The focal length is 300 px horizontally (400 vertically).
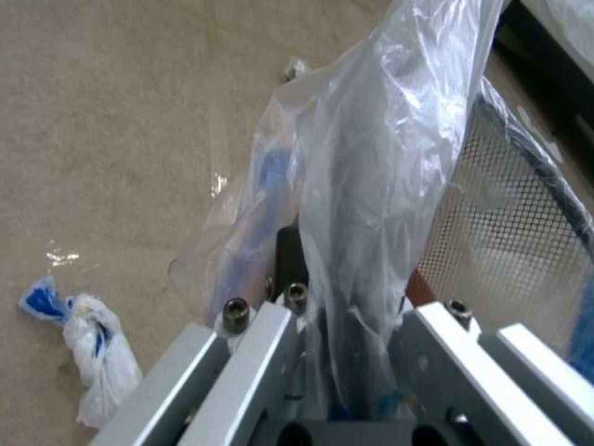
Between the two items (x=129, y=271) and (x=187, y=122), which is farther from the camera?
(x=187, y=122)

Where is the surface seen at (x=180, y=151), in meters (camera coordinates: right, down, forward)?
(-0.249, -0.114, 0.644)

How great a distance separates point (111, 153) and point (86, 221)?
0.123m

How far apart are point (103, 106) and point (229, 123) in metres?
0.269

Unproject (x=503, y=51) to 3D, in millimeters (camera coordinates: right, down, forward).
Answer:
(1923, -1197, 2791)

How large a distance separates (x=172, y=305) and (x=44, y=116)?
1.170 ft

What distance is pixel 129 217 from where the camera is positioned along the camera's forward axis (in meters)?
0.530

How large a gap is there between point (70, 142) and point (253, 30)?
0.652 meters

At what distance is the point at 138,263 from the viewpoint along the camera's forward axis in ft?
1.642

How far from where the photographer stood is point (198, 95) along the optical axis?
0.748 metres

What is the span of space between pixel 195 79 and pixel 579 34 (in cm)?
288.7

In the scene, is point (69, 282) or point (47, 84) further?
point (47, 84)

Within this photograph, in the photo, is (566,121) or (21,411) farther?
(566,121)

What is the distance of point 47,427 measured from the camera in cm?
36.4

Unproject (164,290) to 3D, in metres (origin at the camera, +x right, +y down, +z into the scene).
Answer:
(-0.221, 0.085, 0.501)

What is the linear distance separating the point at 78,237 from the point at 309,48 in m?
0.917

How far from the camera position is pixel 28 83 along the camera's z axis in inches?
21.83

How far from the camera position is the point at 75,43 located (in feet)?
2.121

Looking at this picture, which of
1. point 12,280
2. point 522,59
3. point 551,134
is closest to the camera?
point 12,280

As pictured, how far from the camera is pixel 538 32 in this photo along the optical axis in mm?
2485

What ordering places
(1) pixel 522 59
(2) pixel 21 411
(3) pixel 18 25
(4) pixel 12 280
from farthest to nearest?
1. (1) pixel 522 59
2. (3) pixel 18 25
3. (4) pixel 12 280
4. (2) pixel 21 411

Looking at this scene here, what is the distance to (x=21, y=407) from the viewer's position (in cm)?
36.2

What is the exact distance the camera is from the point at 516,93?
2386mm
